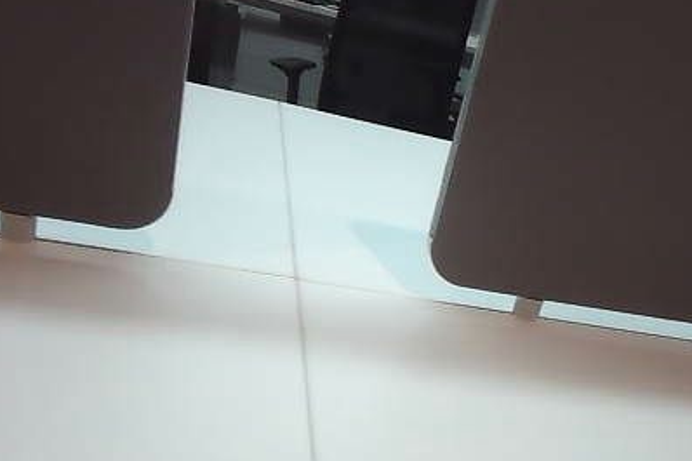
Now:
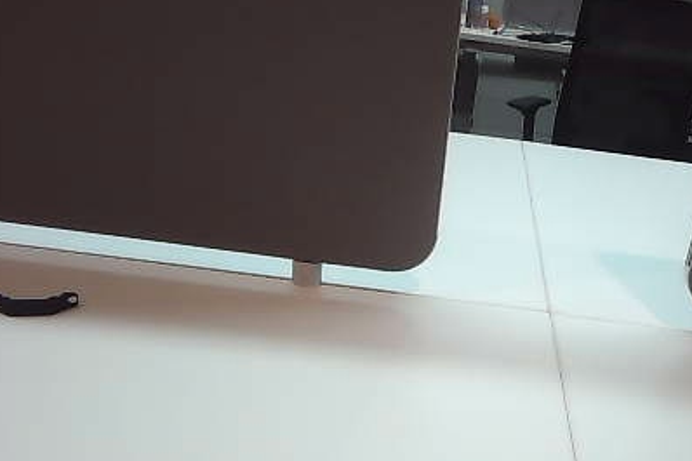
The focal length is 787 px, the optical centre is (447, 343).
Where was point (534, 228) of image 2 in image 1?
[286, 193]
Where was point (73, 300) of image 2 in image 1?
out of view
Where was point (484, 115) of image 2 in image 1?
[246, 72]
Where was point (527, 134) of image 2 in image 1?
[291, 96]
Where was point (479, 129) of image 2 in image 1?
[241, 86]
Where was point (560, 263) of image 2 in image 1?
[311, 230]
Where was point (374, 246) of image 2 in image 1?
[100, 200]
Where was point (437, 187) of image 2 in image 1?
[172, 141]
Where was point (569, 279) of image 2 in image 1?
[318, 246]
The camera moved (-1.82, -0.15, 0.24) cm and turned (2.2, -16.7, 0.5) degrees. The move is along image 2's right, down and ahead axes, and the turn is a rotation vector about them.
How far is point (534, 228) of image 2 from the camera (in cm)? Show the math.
Match in image 1: (286, 193)
Lens distortion: small
Corrected for the turn = (286, 193) rotated by (-2.2, 16.7, -0.5) degrees = (517, 227)
Shift in x = 517 - 534 = -17 px
Pixels from centre = 517 - 447 = 70 px
Depth = (focal length * move right - pixels from centre * move ahead) / shift = (787 * (-1.82) - 70 * 0.24) / (-17) = (-1432.34 - 16.8) / (-17) = -1449.14 / (-17) = 85.2 cm
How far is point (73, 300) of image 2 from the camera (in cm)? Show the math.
Match in image 1: out of view, so can't triangulate
Depth: about 55.8 cm
